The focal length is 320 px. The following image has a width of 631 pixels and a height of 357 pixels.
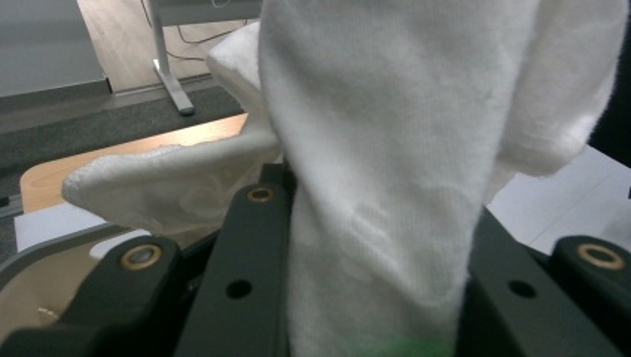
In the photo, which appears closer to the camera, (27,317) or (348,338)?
(348,338)

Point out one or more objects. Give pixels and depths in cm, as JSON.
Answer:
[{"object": "cloth", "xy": [386, 185], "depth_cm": 6.3}]

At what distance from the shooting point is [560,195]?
46.7cm

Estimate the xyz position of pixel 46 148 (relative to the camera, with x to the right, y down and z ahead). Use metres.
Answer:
(-1.013, -0.116, 1.207)

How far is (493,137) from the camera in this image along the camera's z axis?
5.9cm

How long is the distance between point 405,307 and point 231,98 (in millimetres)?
1687

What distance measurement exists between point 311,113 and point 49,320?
270 millimetres

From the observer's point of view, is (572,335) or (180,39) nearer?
(572,335)

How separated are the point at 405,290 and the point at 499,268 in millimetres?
18

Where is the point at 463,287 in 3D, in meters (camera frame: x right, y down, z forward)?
(0.027, 0.020, 0.060)

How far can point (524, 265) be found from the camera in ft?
0.199

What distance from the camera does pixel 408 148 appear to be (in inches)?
2.37

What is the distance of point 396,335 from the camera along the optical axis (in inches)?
2.49

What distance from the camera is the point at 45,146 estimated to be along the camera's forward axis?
3.968 feet

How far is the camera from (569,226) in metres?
0.426

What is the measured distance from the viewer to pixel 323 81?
0.064 m

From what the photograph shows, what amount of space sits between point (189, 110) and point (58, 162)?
114.5cm

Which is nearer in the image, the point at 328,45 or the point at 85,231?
the point at 328,45
